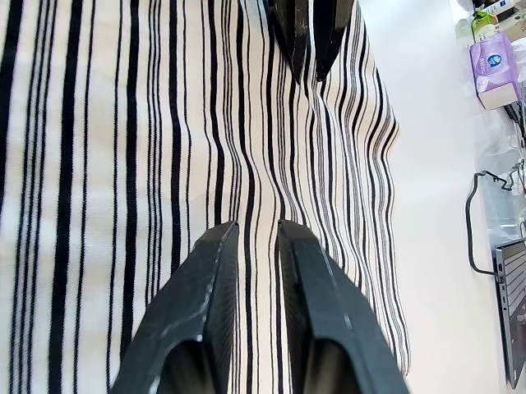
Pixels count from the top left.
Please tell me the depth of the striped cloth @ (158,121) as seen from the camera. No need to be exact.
Around 11 centimetres

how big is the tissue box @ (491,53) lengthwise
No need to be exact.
Around 15 centimetres

